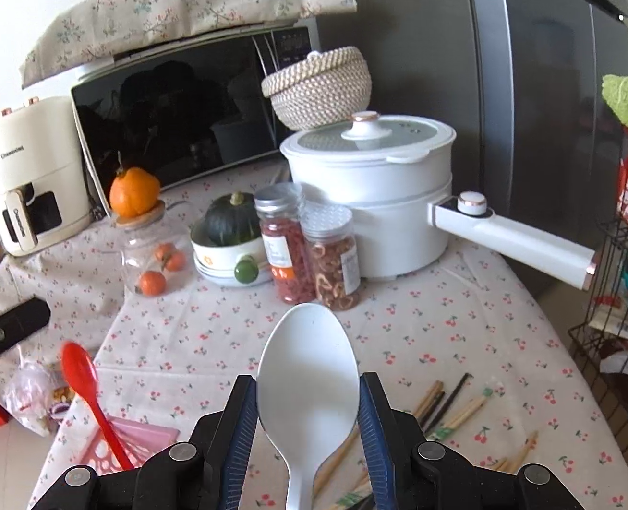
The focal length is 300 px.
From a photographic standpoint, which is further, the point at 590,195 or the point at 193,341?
the point at 590,195

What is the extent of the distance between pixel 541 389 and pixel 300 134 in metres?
0.459

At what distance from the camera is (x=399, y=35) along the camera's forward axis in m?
0.627

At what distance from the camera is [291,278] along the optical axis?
43.8cm

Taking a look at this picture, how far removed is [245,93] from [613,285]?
0.703 metres

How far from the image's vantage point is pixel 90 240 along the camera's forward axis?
60.4 cm

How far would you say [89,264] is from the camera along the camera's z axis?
2.013ft

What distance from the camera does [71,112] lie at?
565mm

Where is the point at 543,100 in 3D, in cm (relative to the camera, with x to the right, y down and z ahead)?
(42.5, -29.9, 51.7)

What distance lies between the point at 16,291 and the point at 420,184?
2.476 ft

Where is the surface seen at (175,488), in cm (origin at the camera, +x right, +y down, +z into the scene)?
(-2.9, 4.9, 5.9)

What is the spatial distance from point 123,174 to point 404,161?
15.34 inches

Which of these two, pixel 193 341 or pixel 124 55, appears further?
pixel 124 55

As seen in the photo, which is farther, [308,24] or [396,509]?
[308,24]

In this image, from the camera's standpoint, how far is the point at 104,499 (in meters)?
0.056

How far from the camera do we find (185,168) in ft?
2.017

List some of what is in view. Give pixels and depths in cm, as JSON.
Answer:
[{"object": "red spoon", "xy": [89, 392], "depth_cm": 19.9}, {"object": "long handle", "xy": [523, 243], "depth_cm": 33.1}, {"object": "green squash", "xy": [225, 243], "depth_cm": 49.6}, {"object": "pink basket", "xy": [134, 444], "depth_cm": 22.0}, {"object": "white spoon", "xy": [305, 397], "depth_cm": 11.9}]

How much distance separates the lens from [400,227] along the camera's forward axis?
16.57 inches
